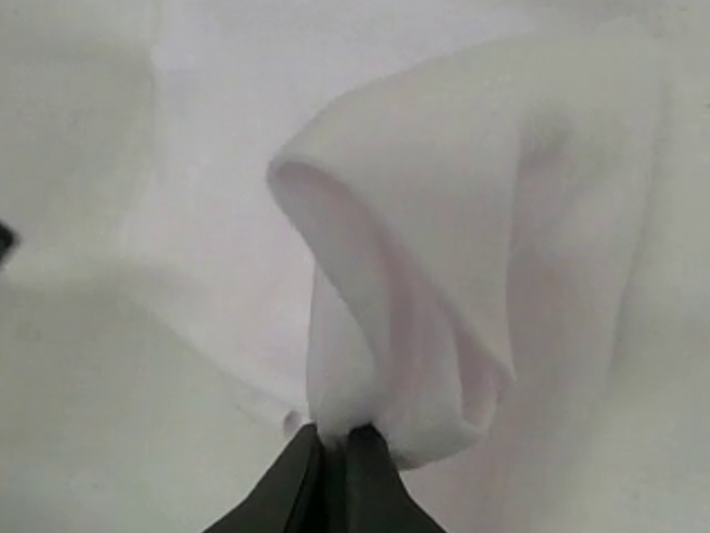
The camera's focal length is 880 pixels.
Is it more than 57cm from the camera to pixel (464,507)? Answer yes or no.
No
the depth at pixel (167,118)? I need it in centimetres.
~34.7cm
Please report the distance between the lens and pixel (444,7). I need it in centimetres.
~28.4cm
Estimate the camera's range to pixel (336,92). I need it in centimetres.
~30.8cm
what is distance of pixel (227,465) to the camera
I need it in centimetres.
~34.6cm
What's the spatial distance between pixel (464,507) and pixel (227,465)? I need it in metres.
~0.103m
